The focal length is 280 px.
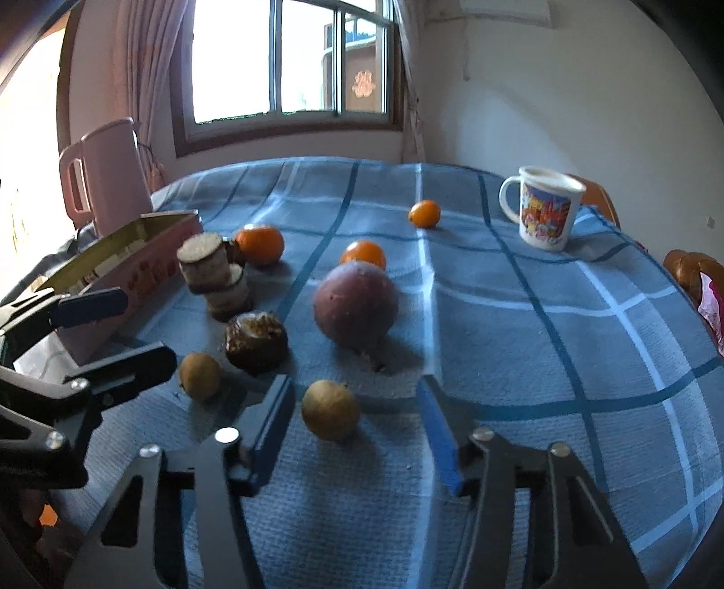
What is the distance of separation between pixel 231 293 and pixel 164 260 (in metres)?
0.114

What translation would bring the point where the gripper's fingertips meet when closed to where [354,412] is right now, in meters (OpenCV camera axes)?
(-0.001, 0.007, -0.017)

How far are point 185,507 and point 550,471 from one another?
0.457 feet

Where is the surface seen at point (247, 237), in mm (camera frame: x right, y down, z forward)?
(-94, -64, 226)

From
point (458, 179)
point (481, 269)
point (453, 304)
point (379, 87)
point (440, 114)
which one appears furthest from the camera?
point (440, 114)

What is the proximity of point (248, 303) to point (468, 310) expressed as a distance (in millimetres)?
162

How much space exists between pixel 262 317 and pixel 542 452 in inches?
5.76

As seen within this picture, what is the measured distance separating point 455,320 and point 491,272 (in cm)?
9.4

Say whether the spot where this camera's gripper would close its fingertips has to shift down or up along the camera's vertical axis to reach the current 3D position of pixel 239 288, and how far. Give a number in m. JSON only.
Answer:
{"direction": "up", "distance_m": 0.051}

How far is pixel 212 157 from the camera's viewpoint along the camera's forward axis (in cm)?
105.0

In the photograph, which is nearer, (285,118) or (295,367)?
(295,367)

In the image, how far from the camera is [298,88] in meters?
1.289

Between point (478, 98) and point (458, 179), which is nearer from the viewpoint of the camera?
point (458, 179)

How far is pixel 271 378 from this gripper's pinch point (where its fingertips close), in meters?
0.050

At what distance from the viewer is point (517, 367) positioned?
149 mm

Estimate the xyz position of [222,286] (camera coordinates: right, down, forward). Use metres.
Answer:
(-0.087, -0.016, 0.168)

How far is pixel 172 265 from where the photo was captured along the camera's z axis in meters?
0.230

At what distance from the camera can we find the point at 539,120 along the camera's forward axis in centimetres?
144.9

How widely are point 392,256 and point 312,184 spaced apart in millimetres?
232

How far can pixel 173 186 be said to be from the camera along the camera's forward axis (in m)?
0.466

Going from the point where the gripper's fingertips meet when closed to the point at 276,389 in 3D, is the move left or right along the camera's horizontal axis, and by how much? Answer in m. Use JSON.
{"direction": "left", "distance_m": 0.031}

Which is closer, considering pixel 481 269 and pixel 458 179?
pixel 481 269

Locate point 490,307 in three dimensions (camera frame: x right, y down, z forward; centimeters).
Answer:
(10.7, -0.2, 19.8)

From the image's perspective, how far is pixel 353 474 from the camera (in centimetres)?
10.5

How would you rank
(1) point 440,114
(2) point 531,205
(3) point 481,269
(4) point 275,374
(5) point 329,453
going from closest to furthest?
(5) point 329,453, (4) point 275,374, (3) point 481,269, (2) point 531,205, (1) point 440,114

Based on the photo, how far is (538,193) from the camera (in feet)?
0.851

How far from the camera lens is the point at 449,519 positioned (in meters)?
0.084
